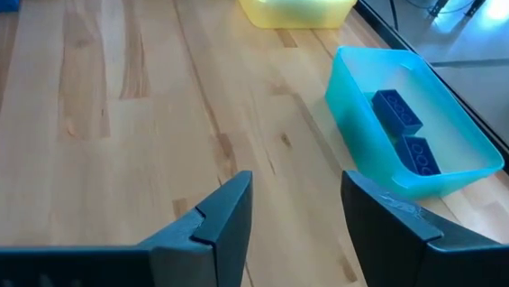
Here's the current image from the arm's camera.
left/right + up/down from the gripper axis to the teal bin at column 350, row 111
right by 7.0 centimetres and down by 3.2 centimetres
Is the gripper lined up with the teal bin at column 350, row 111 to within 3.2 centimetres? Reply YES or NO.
NO
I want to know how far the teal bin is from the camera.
32.3 centimetres
